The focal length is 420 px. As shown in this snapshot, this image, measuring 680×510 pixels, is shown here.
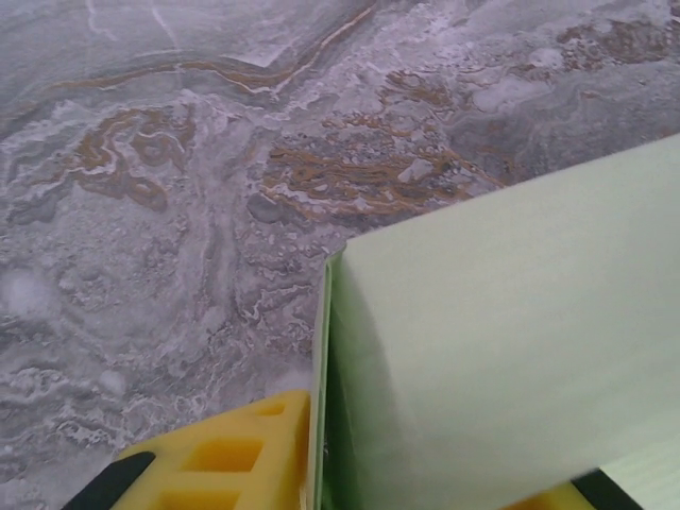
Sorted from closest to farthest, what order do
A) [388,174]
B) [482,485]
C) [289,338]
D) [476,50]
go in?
[482,485], [289,338], [388,174], [476,50]

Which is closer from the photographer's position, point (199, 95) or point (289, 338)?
point (289, 338)

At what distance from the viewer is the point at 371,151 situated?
181mm

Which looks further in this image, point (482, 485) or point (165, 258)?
point (165, 258)

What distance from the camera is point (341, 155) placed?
0.588 feet

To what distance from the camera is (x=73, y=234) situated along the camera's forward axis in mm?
161

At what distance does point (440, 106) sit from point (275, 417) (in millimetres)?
160

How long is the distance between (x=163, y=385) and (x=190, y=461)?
9.8cm

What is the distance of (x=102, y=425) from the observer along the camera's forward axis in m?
0.143

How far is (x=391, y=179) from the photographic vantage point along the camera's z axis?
17.8 cm

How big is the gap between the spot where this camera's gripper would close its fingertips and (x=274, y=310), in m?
0.073

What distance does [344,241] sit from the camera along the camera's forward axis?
0.552 ft

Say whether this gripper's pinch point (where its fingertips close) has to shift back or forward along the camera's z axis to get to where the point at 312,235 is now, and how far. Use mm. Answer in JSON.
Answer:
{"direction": "forward", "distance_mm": 75}

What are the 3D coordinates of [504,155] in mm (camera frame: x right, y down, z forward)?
(71, -45, 185)

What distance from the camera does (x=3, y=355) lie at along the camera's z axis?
14.7cm

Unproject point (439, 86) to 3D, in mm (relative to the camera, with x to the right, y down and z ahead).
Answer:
(44, -79, 193)

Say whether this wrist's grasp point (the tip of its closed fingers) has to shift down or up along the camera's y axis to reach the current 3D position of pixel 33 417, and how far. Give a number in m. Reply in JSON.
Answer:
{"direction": "down", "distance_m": 0.021}

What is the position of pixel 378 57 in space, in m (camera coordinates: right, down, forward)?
(0.016, -0.093, 0.195)

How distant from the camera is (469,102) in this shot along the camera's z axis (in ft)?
0.629

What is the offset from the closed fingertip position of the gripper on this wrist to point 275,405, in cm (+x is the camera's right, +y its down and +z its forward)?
(-1.5, -0.6, -1.2)

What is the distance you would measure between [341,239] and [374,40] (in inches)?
4.00

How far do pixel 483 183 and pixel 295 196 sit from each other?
0.081 meters

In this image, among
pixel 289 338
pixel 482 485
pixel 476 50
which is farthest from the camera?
pixel 476 50

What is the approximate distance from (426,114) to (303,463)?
16.0cm

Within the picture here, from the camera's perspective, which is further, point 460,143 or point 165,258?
point 460,143

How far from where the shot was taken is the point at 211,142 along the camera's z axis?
0.176 meters
